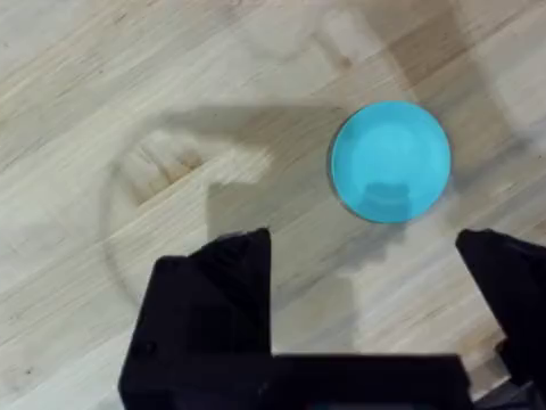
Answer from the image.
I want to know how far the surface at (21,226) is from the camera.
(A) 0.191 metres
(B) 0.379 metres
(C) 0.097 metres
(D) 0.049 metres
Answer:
B
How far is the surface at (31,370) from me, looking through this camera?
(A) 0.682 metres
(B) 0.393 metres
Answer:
B
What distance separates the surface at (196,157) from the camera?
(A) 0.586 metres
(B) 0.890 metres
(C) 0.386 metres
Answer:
C
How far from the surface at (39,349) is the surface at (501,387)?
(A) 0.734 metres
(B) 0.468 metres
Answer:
B
